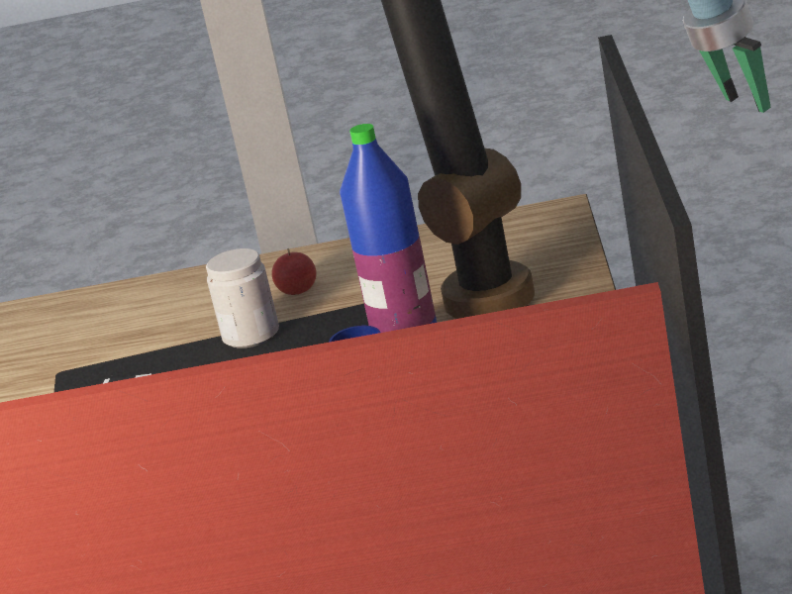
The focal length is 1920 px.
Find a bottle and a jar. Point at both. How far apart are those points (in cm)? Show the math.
Bottle: at (384, 238), depth ≈ 240.6 cm
Jar: at (242, 298), depth ≈ 257.2 cm
Offset in the image plane ≈ 20.7 cm
Depth offset = 257.2 − 240.6 = 16.6 cm
Straight-line distance = √(offset in the image plane² + depth offset²) = √(20.7² + 16.6²) = 26.5 cm
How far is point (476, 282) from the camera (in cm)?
254.6
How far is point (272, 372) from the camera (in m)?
1.98
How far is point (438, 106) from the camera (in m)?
2.45
